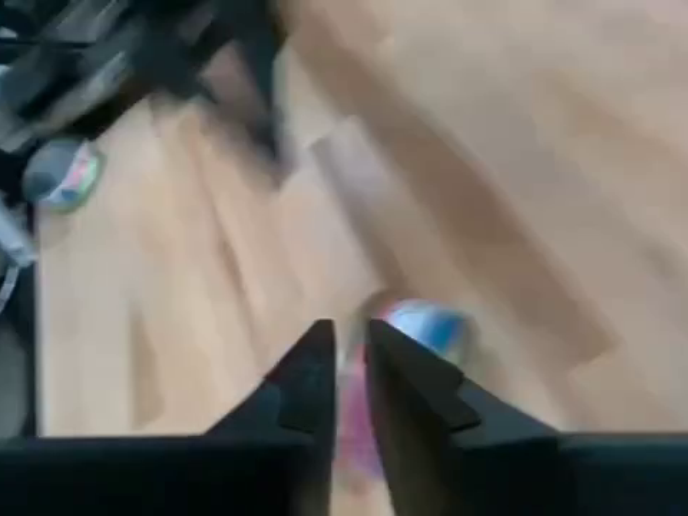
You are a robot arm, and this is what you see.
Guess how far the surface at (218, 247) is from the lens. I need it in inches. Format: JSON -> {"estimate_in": 14.4}
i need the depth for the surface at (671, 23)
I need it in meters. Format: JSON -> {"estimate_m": 0.276}
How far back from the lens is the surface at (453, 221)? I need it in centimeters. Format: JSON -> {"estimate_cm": 28.7}
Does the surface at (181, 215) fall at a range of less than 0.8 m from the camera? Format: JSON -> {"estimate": true}
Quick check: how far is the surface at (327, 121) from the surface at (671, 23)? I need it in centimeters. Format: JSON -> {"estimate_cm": 22.0}
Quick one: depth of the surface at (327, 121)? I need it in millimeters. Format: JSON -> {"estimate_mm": 365}
